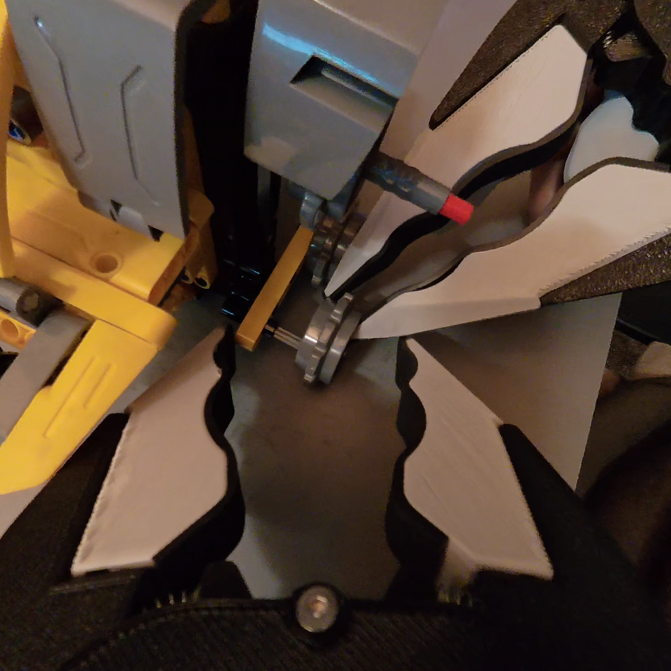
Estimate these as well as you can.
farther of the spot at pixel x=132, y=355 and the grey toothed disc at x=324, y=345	the grey toothed disc at x=324, y=345
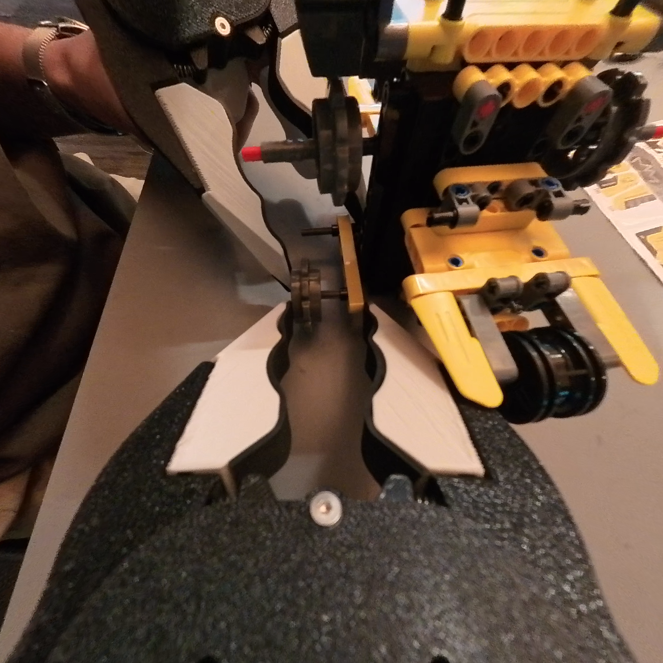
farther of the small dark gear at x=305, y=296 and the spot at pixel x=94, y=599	the small dark gear at x=305, y=296
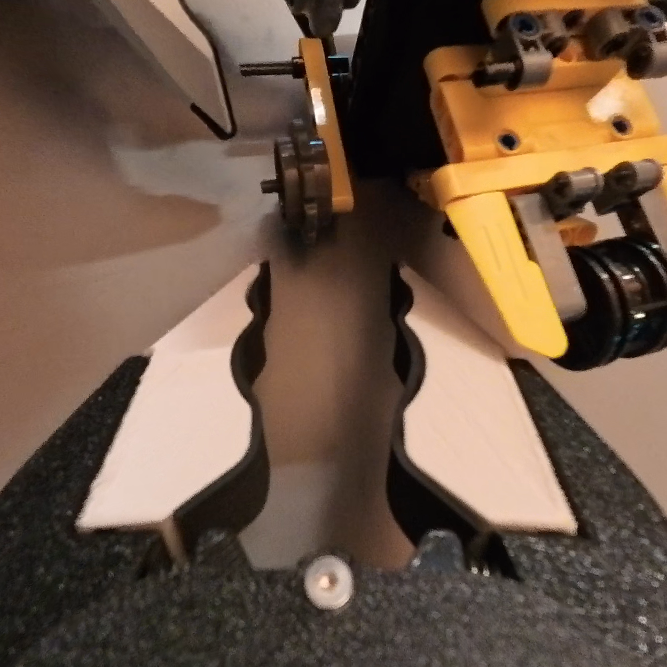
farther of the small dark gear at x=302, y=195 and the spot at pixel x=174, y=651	the small dark gear at x=302, y=195
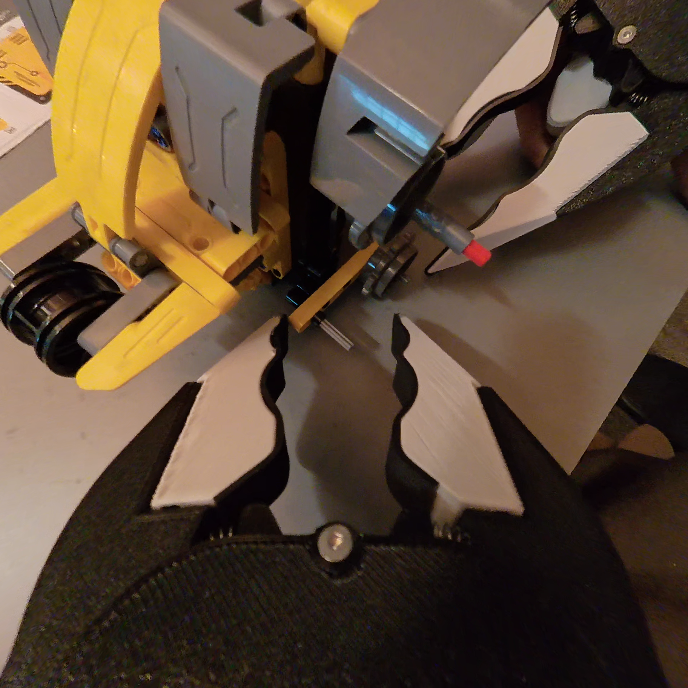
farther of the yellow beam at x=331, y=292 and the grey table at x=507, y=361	the grey table
